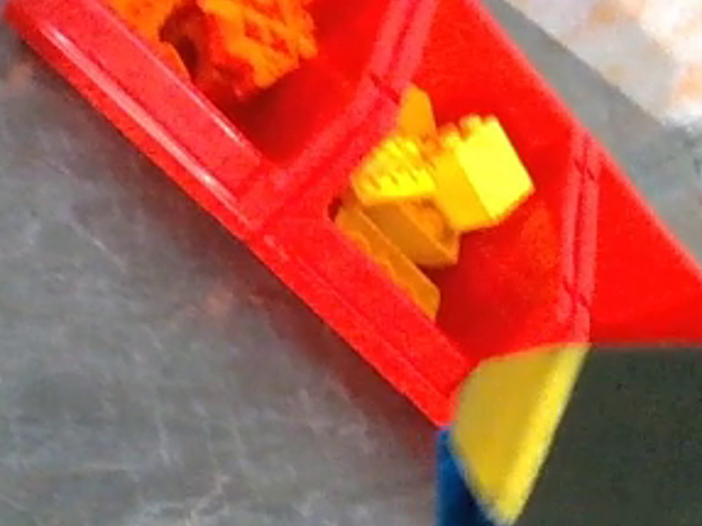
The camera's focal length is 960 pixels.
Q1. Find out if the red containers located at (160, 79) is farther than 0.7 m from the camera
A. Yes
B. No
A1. B

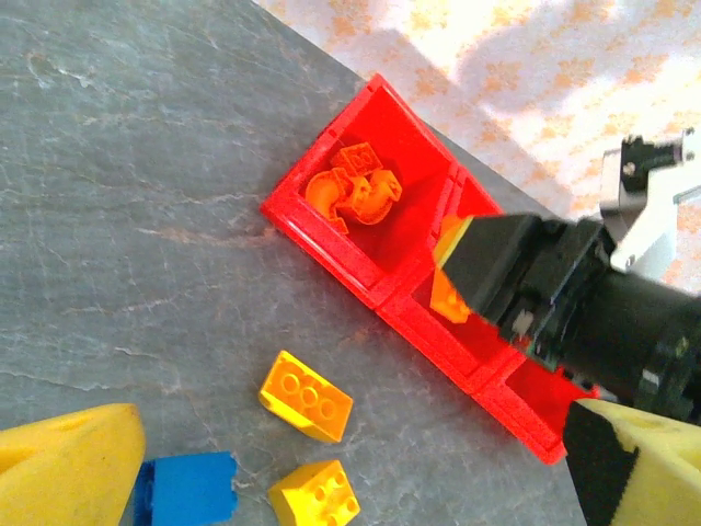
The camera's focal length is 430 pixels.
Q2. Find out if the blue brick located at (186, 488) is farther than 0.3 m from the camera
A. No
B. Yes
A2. A

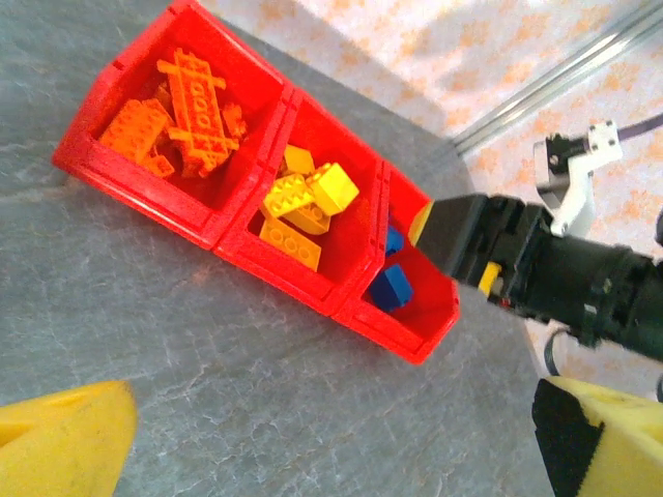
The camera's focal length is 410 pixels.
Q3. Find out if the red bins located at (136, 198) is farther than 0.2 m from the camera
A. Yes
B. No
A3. A

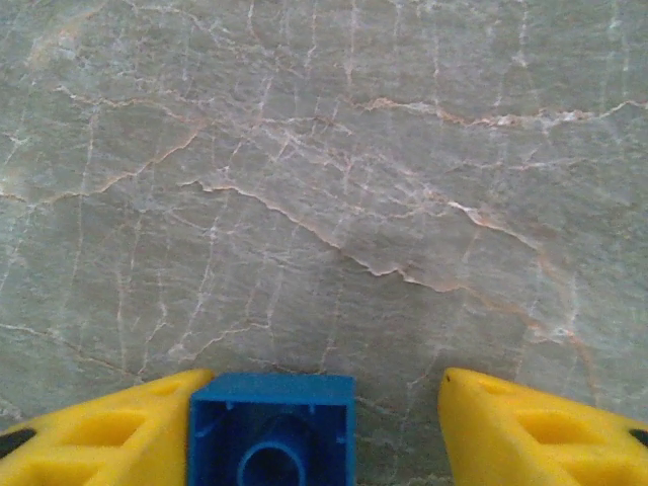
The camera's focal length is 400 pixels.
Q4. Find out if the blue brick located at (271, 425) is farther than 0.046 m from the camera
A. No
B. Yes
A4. B

